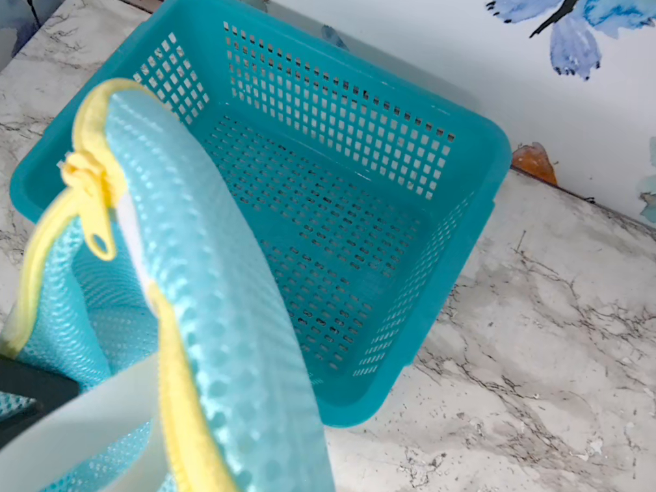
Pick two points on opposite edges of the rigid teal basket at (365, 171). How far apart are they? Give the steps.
Actual span ≈ 35.2 cm
Opposite edges: (105, 63), (445, 298)
Span in the image = √((445 − 105)² + (298 − 63)²) = 413 px
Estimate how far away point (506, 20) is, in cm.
36.8
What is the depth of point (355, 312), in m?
0.419
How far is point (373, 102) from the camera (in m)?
0.392
